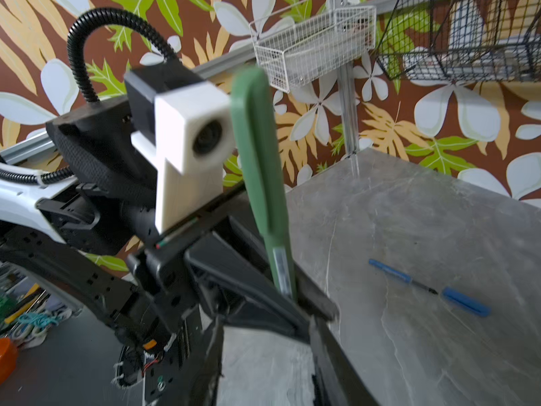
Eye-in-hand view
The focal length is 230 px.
### Which sits further from the lens, the green pen seen at (257, 158) or the blue cap seen at (466, 306)?
the blue cap

### What distance is the blue pen seen at (396, 274) from the camera at? Use inches.
17.6 inches

### Which is the more faraway one, the spot at (209, 379) or the spot at (165, 211)?
the spot at (165, 211)

